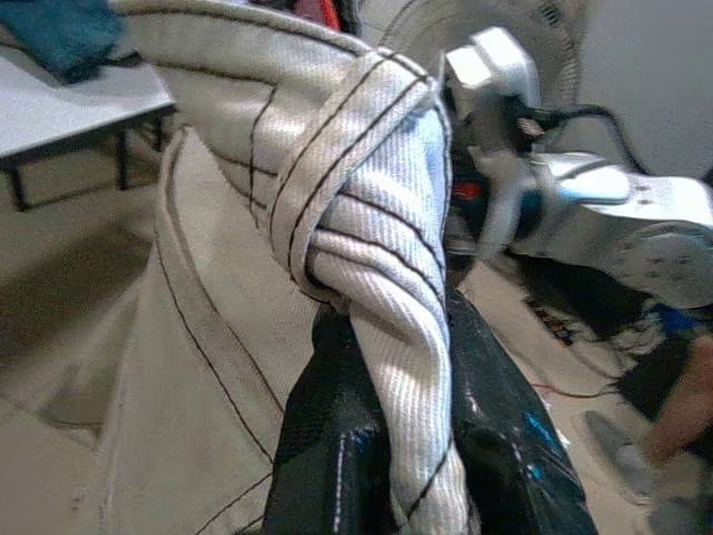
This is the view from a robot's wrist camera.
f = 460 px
<question>farther from camera: pixel column 638, row 180 or pixel column 508, row 376?</question>
<answer>Pixel column 638, row 180.</answer>
<question>Measured from the camera, is pixel column 596, row 204 farther than pixel column 260, row 110?</question>
<answer>Yes.</answer>
<question>Find the distance between pixel column 321, row 207 and the camera. I need it in centimetres.</question>
<answer>Approximately 6 cm.</answer>
